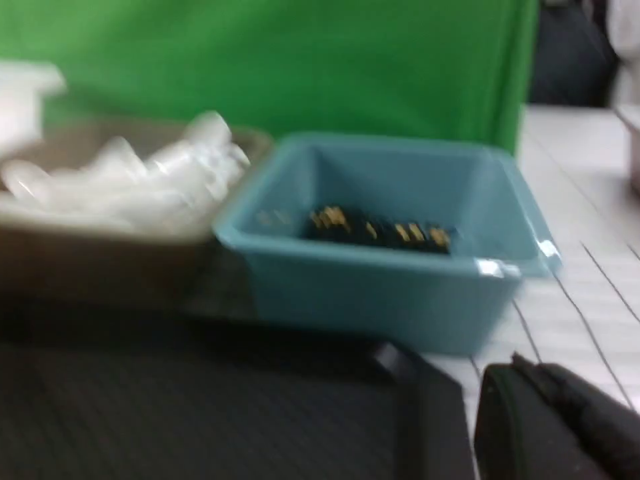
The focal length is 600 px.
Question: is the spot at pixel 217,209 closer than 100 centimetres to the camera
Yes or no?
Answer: Yes.

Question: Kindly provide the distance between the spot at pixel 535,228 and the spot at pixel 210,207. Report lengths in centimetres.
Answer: Roughly 24.2 centimetres.

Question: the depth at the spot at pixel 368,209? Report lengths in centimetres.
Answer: Roughly 68.1 centimetres.

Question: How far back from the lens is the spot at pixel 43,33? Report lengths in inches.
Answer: Roughly 26.3 inches.

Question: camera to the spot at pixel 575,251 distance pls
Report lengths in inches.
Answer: Roughly 25.3 inches.

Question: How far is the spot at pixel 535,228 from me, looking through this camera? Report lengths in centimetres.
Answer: Roughly 44.5 centimetres.

